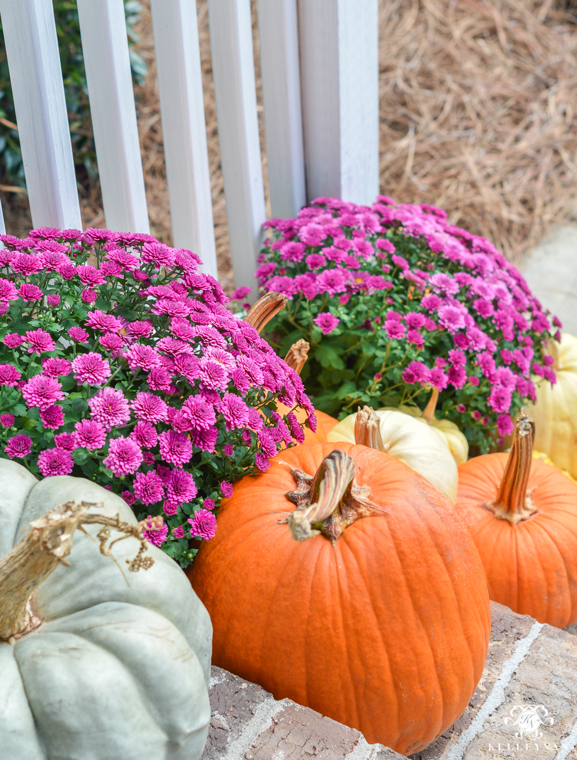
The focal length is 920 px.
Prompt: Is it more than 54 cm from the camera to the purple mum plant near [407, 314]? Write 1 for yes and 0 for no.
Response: 1

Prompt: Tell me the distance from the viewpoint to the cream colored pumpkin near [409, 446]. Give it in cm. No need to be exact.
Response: 106

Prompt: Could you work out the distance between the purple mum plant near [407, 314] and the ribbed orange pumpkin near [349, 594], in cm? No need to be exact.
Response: 43

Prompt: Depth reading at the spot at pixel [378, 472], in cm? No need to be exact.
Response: 92

